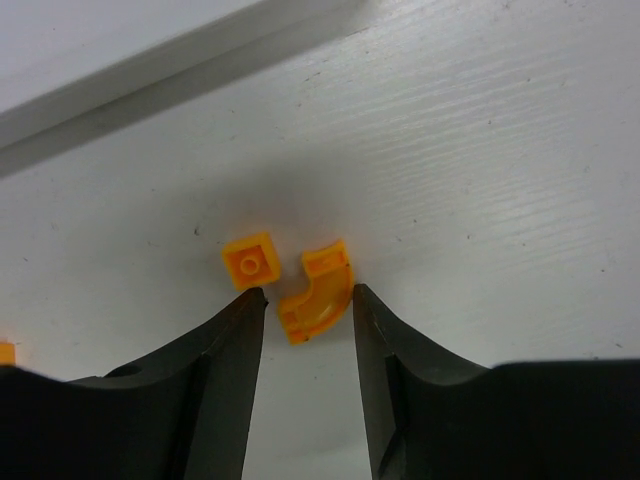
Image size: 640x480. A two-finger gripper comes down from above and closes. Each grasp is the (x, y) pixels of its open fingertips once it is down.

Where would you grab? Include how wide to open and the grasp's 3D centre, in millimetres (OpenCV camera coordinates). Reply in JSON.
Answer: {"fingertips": [[202, 269], [306, 246]], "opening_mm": 40, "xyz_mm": [-25, 6, 145]}

